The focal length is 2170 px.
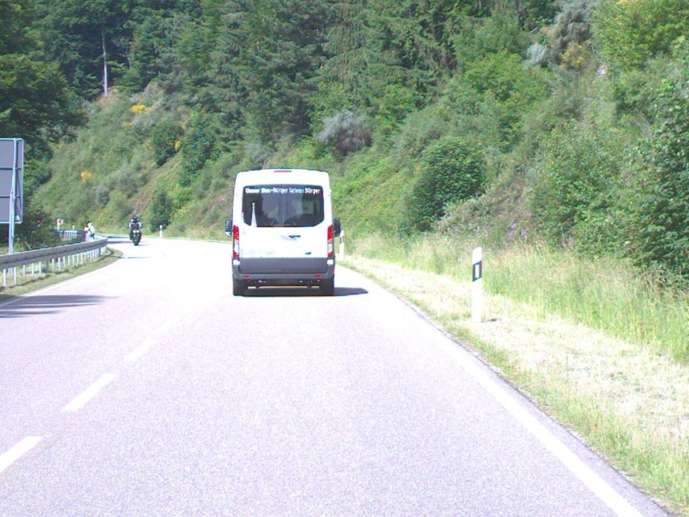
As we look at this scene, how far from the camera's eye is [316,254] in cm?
4101

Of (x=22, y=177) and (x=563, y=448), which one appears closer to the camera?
(x=563, y=448)

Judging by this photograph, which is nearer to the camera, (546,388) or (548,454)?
(548,454)

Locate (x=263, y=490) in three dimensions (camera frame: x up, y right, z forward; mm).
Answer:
(-1286, -453, 12133)

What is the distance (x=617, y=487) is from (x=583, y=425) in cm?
376

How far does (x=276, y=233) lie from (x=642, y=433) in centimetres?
2645

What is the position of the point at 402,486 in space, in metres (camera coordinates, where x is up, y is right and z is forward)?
(-1.29, 0.33, 12.36)

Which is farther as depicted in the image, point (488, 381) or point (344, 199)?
point (344, 199)

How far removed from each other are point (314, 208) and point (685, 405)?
24.1 m

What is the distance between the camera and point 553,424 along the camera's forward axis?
16.0 m

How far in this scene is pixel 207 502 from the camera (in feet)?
37.8

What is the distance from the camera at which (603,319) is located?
1167 inches

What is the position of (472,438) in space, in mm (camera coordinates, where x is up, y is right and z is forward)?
(-1237, 888, 15021)

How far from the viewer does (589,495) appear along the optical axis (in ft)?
39.4

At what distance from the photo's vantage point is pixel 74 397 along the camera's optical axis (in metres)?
18.3

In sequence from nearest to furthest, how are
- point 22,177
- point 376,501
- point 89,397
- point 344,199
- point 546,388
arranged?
point 376,501 < point 89,397 < point 546,388 < point 344,199 < point 22,177

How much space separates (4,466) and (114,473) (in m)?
0.72

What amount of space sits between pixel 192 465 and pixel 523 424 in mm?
3507

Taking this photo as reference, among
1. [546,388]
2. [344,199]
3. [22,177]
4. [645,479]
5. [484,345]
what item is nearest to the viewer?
[645,479]

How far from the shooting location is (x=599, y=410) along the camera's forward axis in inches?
658

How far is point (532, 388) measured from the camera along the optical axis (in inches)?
765

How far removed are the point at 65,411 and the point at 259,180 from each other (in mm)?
24440

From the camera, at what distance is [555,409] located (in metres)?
17.4
